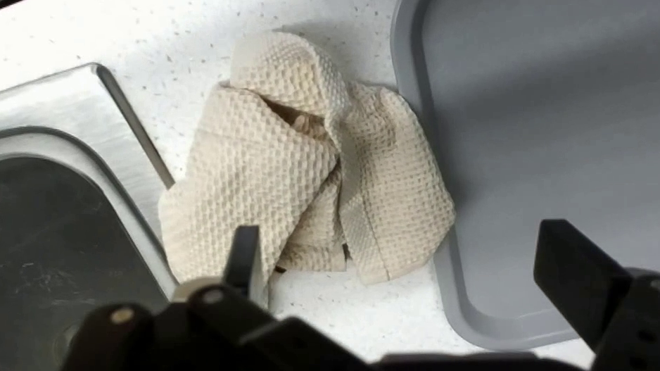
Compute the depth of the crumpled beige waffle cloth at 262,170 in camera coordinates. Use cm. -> I'd estimate 26.8 cm.
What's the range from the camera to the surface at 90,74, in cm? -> Roughly 29.3 cm.
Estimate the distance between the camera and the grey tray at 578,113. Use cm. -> About 32.9 cm.
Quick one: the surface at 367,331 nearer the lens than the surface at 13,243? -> yes
